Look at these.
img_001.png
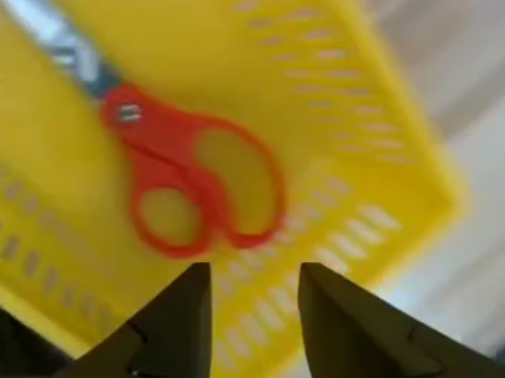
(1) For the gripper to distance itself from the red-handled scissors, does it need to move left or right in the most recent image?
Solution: right
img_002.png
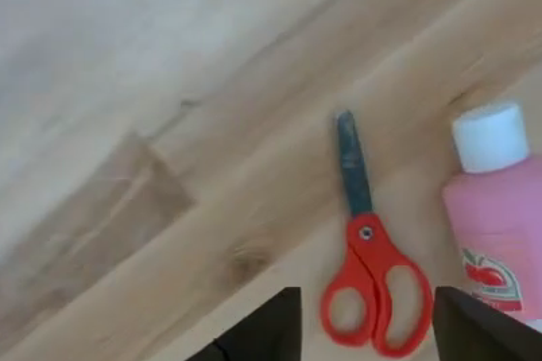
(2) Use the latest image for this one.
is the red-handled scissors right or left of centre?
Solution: right
